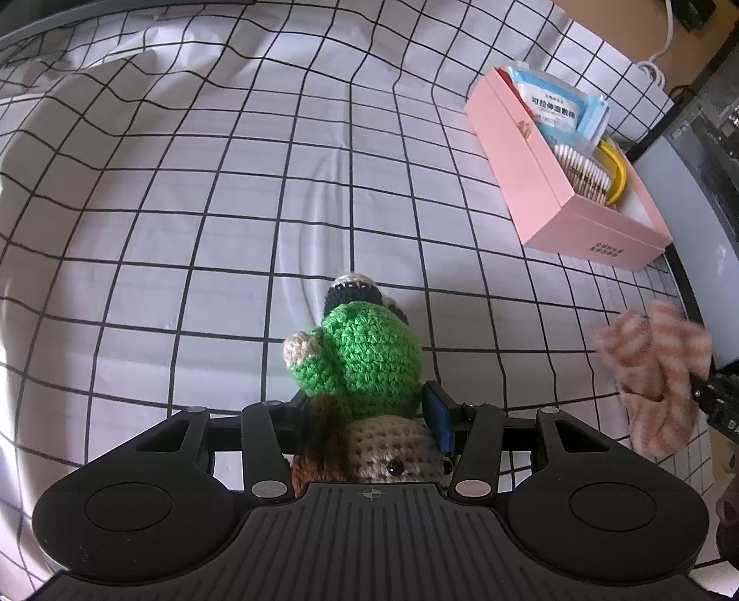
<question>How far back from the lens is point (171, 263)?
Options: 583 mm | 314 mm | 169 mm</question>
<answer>169 mm</answer>
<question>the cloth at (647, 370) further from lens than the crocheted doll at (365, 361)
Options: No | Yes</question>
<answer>Yes</answer>
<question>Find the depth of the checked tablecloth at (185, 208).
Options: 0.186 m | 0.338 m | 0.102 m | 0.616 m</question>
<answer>0.186 m</answer>
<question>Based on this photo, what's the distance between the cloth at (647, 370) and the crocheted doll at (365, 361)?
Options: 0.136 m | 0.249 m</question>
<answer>0.249 m</answer>
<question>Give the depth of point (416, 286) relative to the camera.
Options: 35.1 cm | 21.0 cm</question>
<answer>21.0 cm</answer>
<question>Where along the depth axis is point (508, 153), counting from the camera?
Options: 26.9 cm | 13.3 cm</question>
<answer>26.9 cm</answer>
